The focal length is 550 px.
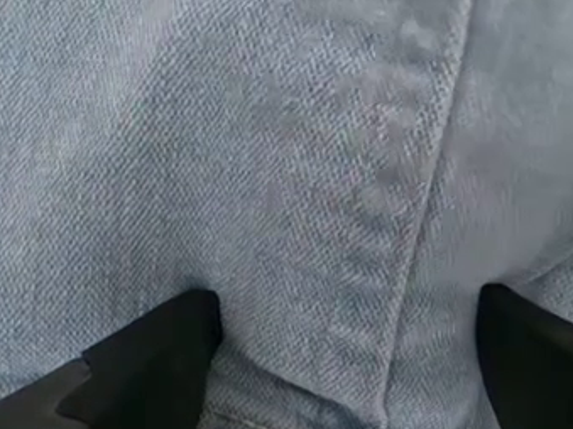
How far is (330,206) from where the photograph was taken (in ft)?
0.344

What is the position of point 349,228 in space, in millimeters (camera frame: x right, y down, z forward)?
(12, 3, 105)

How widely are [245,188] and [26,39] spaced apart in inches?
2.09

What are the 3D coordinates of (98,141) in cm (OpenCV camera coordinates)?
(-3.6, -1.4, 10.6)

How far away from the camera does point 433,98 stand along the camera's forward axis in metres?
0.102

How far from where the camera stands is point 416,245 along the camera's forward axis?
0.340 ft

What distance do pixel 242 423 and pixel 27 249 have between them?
0.179 ft

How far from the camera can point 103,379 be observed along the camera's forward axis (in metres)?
0.068

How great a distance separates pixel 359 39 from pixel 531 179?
0.043m

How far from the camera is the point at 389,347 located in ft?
0.345

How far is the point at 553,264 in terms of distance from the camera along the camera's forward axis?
0.114 m

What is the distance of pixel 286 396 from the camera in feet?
0.355

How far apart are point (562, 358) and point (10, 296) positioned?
0.098 m

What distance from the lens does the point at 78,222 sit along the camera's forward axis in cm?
10.6

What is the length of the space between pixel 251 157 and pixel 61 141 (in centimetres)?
3.7

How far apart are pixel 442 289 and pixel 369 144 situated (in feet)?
0.103

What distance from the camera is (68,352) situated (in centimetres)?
10.8

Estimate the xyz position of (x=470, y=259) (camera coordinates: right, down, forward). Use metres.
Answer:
(0.036, 0.009, 0.107)
